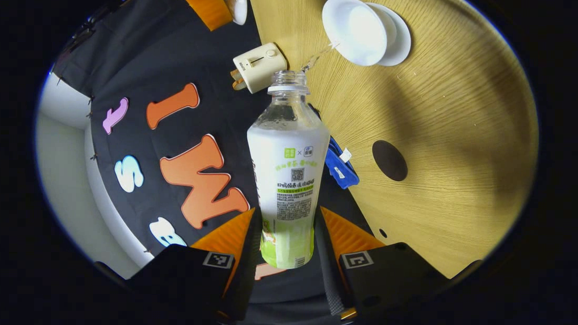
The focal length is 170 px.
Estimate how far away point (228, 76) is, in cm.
65.0
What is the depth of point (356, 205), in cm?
57.1
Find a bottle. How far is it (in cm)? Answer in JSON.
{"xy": [287, 135], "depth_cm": 8.7}
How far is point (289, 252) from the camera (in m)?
0.116
